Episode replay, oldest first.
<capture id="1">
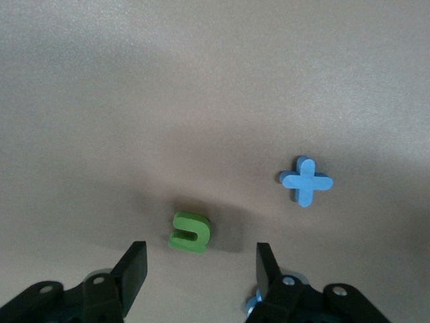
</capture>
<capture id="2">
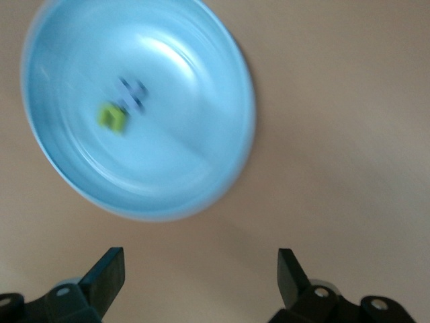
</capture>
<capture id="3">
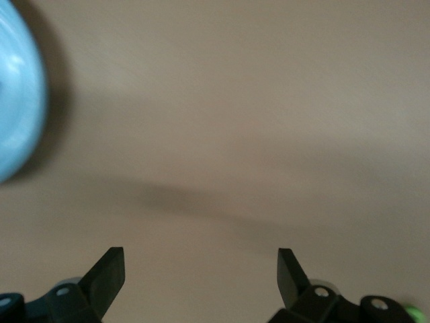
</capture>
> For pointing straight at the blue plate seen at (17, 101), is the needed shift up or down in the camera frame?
up
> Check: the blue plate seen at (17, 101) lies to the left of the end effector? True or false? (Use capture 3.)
true
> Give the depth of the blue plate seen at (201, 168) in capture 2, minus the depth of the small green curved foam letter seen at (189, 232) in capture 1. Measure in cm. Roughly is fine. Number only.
7
